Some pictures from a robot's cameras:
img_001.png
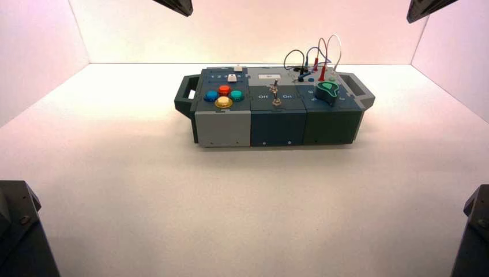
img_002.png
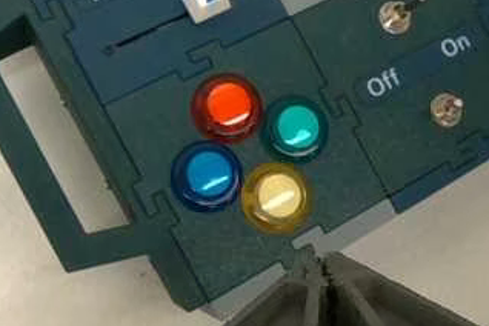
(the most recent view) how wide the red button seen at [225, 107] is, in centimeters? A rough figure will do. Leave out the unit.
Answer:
3
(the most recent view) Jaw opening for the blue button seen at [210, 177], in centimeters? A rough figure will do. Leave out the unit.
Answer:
3
